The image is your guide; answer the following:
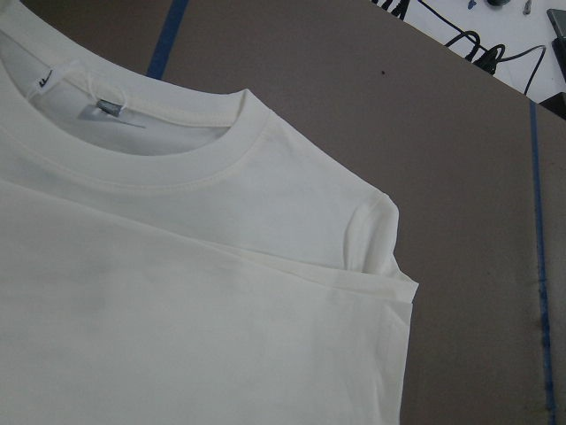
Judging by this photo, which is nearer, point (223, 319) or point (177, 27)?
point (223, 319)

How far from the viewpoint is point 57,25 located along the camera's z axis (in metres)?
0.263

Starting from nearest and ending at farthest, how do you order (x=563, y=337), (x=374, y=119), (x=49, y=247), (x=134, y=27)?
1. (x=49, y=247)
2. (x=134, y=27)
3. (x=374, y=119)
4. (x=563, y=337)

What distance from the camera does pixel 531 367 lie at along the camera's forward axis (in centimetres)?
37.1

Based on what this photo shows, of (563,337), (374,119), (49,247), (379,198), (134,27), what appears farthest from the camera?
(563,337)

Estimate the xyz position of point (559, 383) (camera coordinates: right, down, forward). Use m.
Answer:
(0.258, 0.158, 0.382)

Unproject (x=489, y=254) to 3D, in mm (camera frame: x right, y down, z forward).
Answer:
(194, 37, 387)

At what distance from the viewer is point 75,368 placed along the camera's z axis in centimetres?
21.6

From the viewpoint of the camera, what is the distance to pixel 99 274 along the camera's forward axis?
234 millimetres

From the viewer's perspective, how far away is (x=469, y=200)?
39.5 cm

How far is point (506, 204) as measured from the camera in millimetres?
418

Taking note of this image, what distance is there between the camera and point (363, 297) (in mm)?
312

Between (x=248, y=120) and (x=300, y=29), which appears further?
(x=300, y=29)

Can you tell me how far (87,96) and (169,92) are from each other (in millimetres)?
53

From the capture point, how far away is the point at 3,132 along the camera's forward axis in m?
0.232

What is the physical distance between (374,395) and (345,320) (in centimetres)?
5.6

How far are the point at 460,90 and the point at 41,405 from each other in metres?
0.448

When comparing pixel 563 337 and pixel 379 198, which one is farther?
pixel 563 337

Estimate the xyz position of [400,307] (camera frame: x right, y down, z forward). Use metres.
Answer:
(0.092, 0.073, 0.324)

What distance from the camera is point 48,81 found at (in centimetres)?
25.1

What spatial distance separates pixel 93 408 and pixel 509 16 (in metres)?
0.845

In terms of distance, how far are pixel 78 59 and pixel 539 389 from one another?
0.455 m

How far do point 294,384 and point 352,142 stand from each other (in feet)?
0.643
